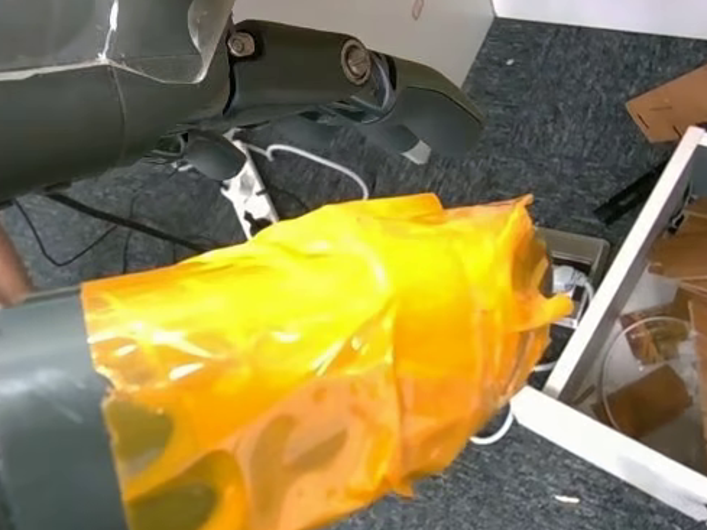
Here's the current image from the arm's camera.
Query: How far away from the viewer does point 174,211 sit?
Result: Roughly 1.081 m.
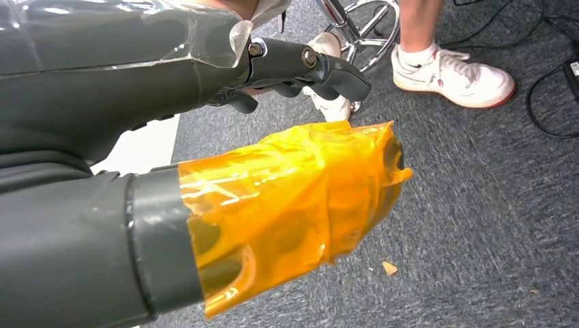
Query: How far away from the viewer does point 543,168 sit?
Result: Roughly 0.551 m.
